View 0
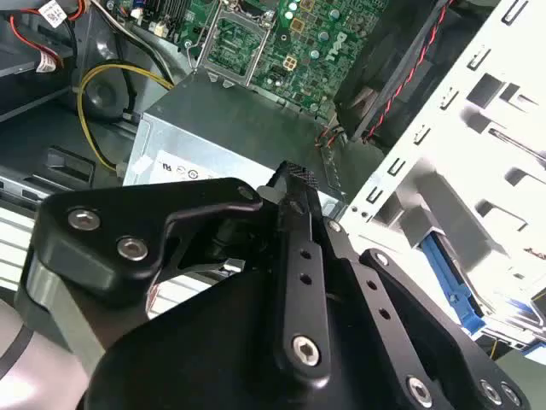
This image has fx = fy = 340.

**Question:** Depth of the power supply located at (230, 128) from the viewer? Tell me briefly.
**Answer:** The power supply located at (230, 128) sits about 24.0 centimetres away.

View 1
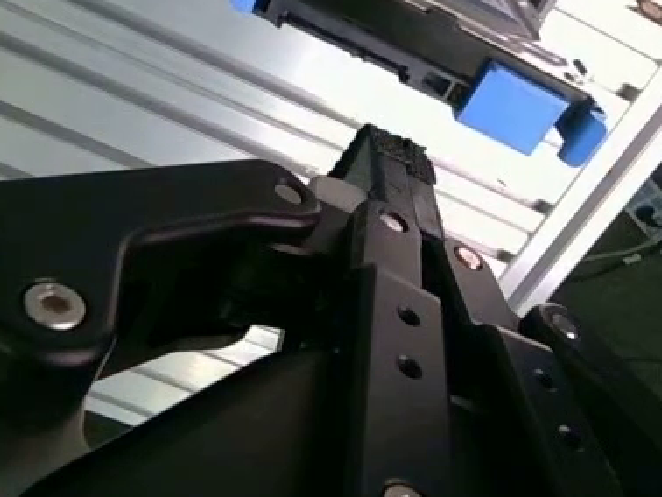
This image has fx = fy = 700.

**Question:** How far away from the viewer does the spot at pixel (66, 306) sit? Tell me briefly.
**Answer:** It's about 7.5 centimetres away.

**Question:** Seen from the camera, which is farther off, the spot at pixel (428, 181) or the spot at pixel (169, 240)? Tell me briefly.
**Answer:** The spot at pixel (428, 181) is the more distant one.

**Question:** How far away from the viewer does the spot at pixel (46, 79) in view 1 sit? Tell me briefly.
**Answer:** 37.0 centimetres.

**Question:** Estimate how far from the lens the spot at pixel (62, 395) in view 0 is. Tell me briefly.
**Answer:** Maybe 39.2 centimetres.

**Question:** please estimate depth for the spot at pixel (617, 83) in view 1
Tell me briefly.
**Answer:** Around 35.8 centimetres.

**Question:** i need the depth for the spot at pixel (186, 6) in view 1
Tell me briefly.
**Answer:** Close to 34.4 centimetres.

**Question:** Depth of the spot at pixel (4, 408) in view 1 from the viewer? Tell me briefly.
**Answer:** The camera is 7.2 centimetres from the spot at pixel (4, 408) in view 1.

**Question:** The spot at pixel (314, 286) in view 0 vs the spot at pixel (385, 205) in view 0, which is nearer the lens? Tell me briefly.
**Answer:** I'd say the spot at pixel (314, 286) in view 0.

